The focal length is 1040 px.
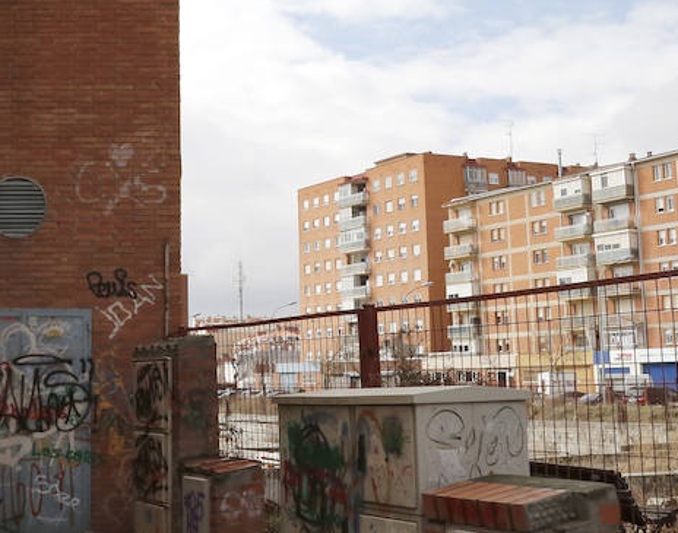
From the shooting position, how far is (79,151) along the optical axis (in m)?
10.5

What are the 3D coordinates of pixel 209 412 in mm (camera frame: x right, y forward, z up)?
(-1072, 8639, -1207)

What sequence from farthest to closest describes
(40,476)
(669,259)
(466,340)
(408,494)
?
(669,259) > (40,476) > (466,340) > (408,494)

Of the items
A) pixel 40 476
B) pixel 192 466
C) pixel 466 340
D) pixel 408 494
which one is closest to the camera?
pixel 408 494

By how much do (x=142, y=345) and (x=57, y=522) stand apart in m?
1.96

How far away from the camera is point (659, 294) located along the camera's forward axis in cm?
554

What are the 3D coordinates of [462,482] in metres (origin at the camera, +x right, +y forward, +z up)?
(0.61, 5.21, -1.07)

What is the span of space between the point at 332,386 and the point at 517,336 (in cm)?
170

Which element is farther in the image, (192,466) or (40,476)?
(40,476)

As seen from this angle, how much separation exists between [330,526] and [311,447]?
0.47 meters

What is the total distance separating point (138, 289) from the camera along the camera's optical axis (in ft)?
34.1

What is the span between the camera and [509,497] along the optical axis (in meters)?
4.68

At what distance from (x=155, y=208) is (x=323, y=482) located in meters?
5.24

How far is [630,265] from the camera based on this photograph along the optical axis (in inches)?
3029

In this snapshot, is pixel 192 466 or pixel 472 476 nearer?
pixel 472 476

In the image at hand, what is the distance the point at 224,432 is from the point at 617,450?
4.13 metres

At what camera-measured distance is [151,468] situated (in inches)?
352

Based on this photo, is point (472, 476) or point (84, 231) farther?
point (84, 231)

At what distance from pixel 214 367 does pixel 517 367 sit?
3403 mm

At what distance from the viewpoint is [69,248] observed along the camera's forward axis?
409 inches

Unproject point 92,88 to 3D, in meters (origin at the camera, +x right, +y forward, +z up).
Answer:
(-2.53, 10.54, 1.83)

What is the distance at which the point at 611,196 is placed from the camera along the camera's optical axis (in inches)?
3010

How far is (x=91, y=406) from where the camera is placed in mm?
10274
